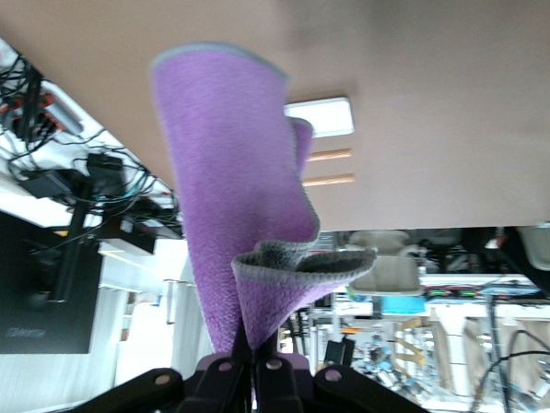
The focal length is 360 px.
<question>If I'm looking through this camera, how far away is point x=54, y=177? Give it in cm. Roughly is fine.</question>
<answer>86 centimetres or so.</answer>
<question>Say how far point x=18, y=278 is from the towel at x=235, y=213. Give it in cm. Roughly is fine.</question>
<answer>About 89 centimetres, straight-line.</answer>
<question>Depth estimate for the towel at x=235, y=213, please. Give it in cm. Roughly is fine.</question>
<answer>It's roughly 17 centimetres from the lens.</answer>
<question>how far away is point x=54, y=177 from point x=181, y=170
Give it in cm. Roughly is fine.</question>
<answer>I get 84 centimetres.</answer>
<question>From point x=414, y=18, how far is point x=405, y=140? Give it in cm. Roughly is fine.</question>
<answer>Somewhere around 28 centimetres.</answer>
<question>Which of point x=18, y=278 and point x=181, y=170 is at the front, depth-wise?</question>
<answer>Point x=181, y=170 is in front.</answer>
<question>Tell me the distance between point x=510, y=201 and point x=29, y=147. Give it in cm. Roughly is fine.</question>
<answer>It's about 112 centimetres.</answer>
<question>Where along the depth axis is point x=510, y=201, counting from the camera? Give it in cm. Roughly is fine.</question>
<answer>That's 91 centimetres.</answer>
